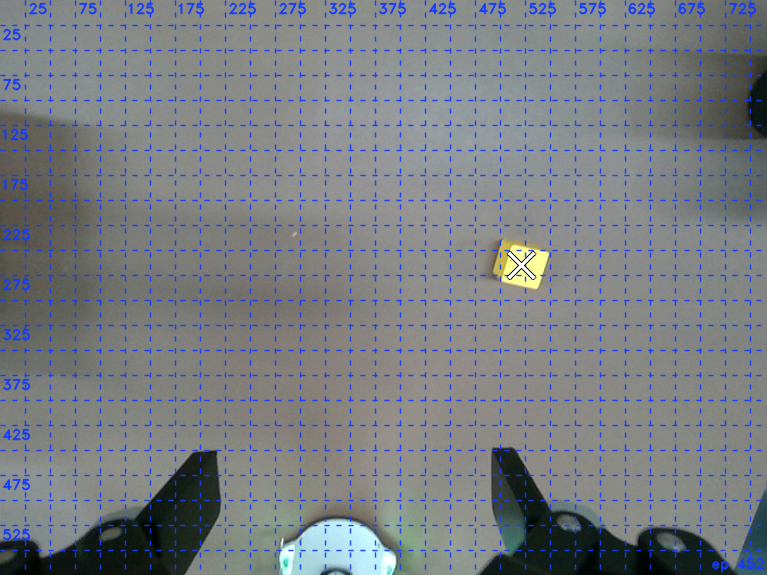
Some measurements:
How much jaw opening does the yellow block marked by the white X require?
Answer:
around 6.5 cm
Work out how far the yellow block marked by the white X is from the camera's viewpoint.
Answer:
around 58.3 cm
